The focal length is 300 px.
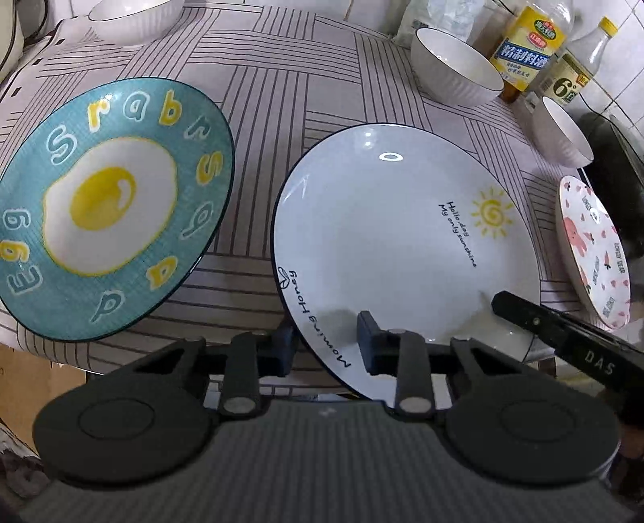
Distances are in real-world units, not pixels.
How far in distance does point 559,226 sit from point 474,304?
152 millimetres

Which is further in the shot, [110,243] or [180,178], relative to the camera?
[180,178]

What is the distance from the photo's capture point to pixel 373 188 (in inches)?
8.15

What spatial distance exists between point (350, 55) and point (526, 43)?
25.6 cm

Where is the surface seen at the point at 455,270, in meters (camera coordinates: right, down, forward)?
(0.095, 0.016, 0.204)

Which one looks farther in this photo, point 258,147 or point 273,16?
point 273,16

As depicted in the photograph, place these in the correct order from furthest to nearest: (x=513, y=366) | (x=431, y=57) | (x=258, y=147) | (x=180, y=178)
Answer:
1. (x=431, y=57)
2. (x=258, y=147)
3. (x=180, y=178)
4. (x=513, y=366)

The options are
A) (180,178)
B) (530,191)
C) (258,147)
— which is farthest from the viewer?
(530,191)

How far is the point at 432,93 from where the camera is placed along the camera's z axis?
0.29 meters

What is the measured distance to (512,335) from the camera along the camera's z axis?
0.576 ft

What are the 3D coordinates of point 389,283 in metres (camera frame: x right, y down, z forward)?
(0.041, 0.022, 0.189)

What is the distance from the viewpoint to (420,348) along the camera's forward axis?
8.8 centimetres

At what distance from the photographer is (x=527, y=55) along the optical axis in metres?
0.28

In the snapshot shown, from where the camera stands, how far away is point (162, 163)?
18.1cm

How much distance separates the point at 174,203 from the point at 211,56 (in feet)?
0.60

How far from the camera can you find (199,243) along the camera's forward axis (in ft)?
0.47

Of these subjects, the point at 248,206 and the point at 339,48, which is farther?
the point at 339,48

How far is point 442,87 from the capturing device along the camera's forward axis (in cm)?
26.1

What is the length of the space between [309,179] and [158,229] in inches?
3.85

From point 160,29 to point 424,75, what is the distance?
29.2 centimetres

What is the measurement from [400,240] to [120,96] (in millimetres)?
246

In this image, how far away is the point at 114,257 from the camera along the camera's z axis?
0.15 metres

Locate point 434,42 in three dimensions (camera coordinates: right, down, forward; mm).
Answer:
(133, -250, 282)
